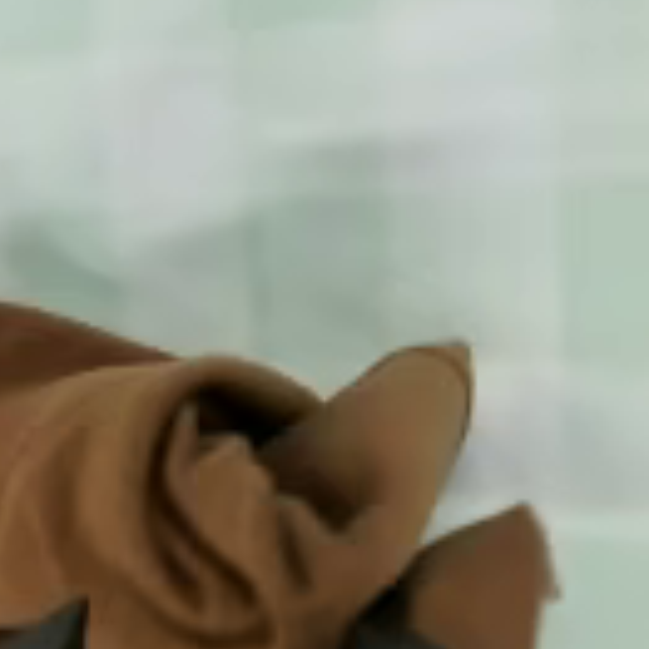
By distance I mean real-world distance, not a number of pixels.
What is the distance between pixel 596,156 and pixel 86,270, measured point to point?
13.6 centimeters
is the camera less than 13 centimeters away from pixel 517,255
No
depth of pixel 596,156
24.6 centimeters
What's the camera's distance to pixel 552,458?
26.5 centimeters
